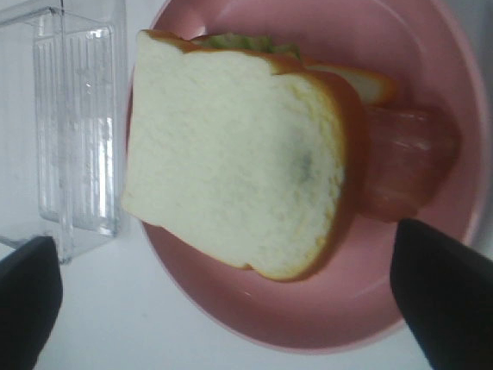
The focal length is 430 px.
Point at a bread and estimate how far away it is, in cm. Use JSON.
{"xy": [248, 145], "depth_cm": 19.0}
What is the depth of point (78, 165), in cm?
37.1
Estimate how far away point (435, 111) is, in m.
0.184
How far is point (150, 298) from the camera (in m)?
0.328
